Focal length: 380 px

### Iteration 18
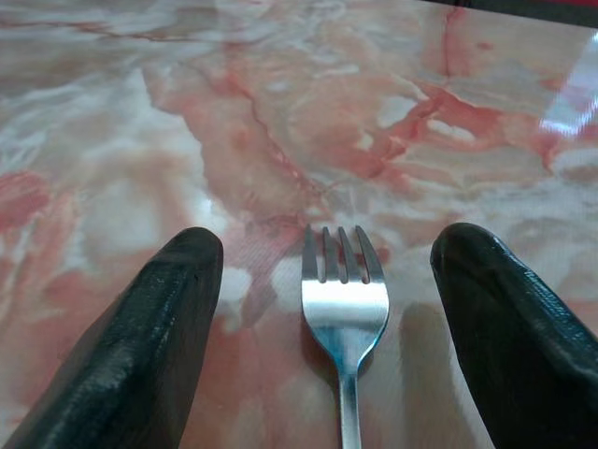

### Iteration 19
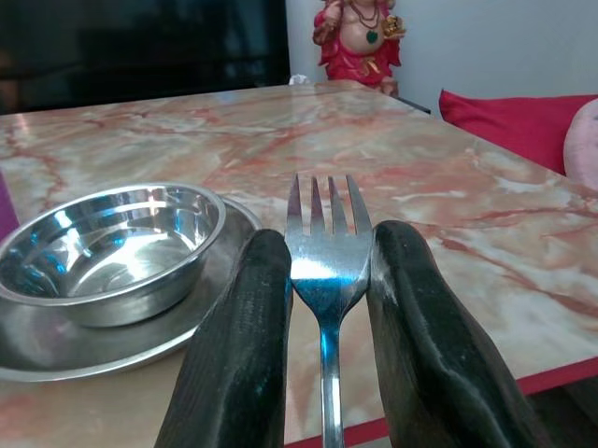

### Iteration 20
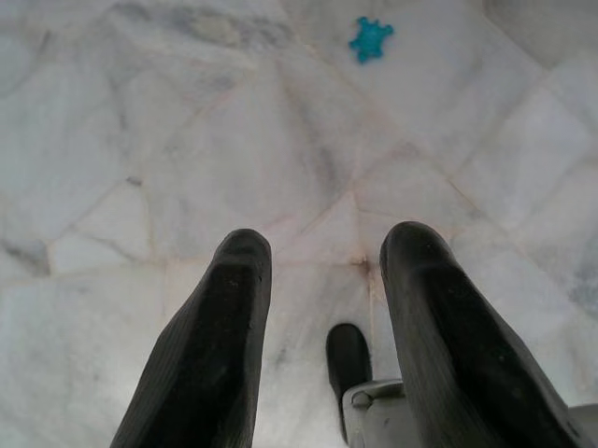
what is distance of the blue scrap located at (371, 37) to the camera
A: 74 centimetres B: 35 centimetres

A

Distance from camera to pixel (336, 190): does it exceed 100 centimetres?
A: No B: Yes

A

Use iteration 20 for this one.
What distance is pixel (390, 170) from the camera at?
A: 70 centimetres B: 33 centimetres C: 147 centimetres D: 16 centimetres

A

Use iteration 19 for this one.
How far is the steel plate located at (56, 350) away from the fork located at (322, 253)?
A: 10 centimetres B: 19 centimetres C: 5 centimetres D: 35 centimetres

B

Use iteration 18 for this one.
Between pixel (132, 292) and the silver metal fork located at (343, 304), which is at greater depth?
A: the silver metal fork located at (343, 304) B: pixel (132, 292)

A

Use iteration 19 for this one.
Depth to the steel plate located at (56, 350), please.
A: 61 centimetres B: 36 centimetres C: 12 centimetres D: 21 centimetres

D

